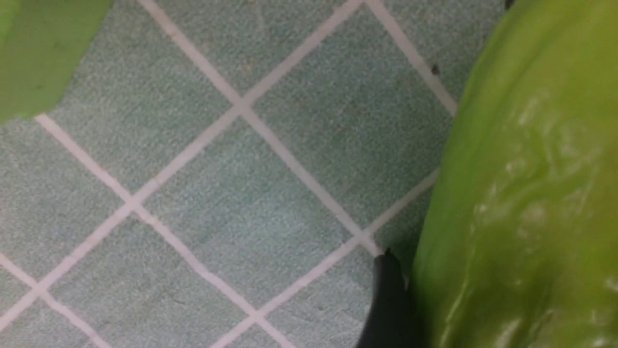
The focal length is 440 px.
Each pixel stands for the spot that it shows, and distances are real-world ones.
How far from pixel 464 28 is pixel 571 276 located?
61mm

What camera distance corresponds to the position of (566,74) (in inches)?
3.28

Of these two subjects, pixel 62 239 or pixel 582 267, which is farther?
pixel 62 239

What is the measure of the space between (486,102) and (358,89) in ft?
0.108

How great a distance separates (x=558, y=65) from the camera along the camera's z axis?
84mm

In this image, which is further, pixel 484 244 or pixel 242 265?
pixel 242 265

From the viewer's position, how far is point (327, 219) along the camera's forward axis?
0.122 m

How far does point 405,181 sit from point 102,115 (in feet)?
0.263

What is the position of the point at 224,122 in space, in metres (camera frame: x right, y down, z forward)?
(-0.024, -0.015, 0.112)

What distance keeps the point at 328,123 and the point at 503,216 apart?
4.8cm

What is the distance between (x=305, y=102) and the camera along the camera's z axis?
0.366 ft

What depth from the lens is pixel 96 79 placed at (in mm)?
108

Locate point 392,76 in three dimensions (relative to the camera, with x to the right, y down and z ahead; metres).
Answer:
(0.019, -0.027, 0.110)

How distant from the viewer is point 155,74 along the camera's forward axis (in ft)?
0.356

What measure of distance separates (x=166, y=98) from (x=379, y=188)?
0.197ft

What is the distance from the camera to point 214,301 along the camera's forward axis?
129 mm

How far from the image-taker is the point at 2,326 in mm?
129

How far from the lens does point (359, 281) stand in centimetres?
12.8

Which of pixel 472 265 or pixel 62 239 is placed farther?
pixel 62 239

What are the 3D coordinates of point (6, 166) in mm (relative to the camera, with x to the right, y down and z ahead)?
(-81, -4, 114)

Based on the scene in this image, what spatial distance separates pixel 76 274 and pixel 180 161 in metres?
0.046
